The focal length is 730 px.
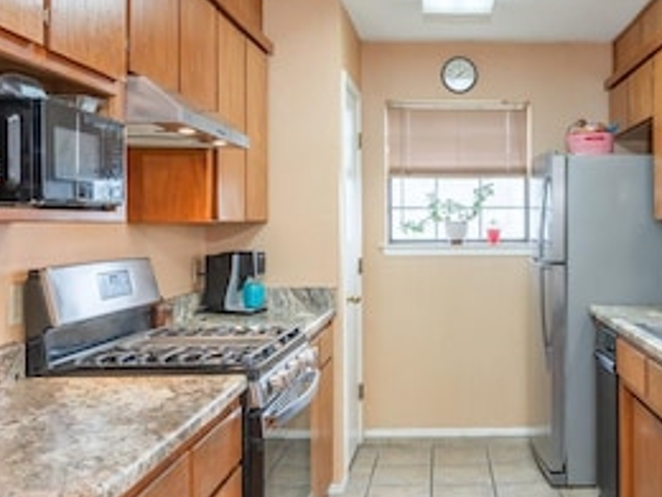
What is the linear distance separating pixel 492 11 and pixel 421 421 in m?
2.55

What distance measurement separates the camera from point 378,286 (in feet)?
15.6

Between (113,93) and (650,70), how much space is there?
8.83ft

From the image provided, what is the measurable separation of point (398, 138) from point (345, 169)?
92 cm

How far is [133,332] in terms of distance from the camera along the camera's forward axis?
9.46 feet

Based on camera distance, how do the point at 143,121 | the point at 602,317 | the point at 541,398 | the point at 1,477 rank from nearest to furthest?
the point at 1,477
the point at 143,121
the point at 602,317
the point at 541,398

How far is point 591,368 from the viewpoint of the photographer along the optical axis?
11.5 feet

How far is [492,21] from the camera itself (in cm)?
408

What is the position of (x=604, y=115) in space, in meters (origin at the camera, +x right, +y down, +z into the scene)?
(1.79, -0.87, 4.53)

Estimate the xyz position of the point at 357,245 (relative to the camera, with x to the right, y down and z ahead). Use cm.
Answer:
(19, -2, 453)

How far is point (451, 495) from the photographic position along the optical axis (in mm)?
3716

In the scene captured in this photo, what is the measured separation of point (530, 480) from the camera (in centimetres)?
385

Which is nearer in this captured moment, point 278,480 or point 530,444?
point 278,480

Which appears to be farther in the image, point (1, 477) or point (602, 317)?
point (602, 317)

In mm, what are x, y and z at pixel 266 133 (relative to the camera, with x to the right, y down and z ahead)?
(-298, -582, 3820)

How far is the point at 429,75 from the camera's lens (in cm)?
465

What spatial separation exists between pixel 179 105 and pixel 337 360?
1837 mm

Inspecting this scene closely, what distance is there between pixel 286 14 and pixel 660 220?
2176 millimetres

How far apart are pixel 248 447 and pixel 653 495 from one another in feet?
5.10

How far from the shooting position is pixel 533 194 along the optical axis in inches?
176

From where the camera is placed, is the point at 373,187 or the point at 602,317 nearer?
the point at 602,317

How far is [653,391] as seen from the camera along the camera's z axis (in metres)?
2.58

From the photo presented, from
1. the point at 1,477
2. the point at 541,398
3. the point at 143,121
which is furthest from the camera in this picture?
the point at 541,398
